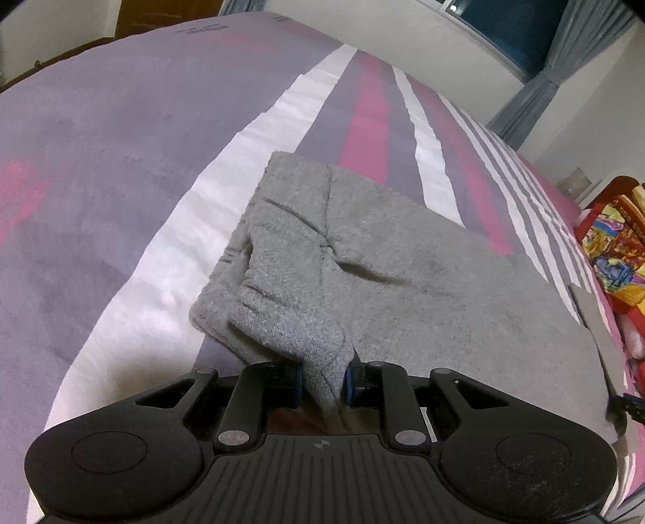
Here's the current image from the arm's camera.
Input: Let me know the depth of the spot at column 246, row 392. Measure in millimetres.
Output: 83 mm
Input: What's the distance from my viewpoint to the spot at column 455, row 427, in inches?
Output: 2.6 in
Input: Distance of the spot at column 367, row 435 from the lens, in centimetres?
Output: 6.3 cm
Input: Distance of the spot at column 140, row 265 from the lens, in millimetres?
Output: 141 mm
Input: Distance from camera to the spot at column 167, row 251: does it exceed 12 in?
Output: no
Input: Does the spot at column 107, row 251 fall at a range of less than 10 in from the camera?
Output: yes
